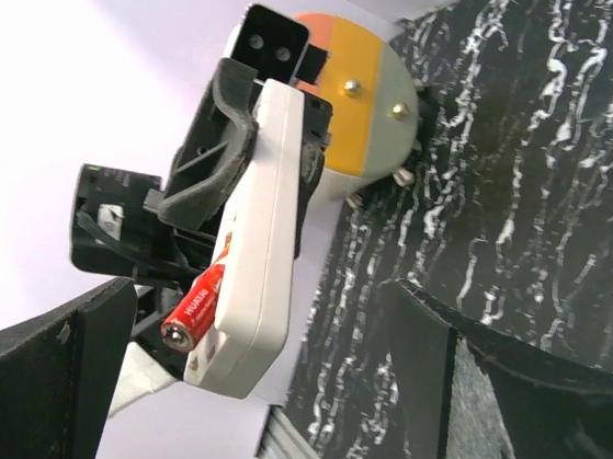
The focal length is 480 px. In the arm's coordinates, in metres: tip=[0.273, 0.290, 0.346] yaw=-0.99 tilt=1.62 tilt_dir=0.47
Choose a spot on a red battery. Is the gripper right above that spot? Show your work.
Red battery: at (189, 322)
Spot straight below the gripper: (256, 289)
Gap right in the picture: about 0.005 m (measured in the arm's xy plane; from this camera angle, the point appears left of the landing spot)
Gap up in the picture: about -0.023 m
Picture right, in the arm's axes = (cos(yaw), sin(yaw)) = (cos(-0.99), sin(-0.99)) = (0.549, -0.836)
Picture up, in the arm's axes = (-sin(yaw), cos(yaw)) = (0.836, 0.549)
Move = gap right * picture right + gap up * picture up = 0.005 * (0.549, -0.836) + (-0.023) * (0.836, 0.549) = (-0.016, -0.017) m
Target = tip + move = (0.273, 0.290) + (-0.016, -0.017) = (0.257, 0.273) m
Distance to move = sqrt((-0.016)^2 + (-0.017)^2) = 0.023 m
Lined up (within 0.02 m)? 0.023 >= 0.02, so no
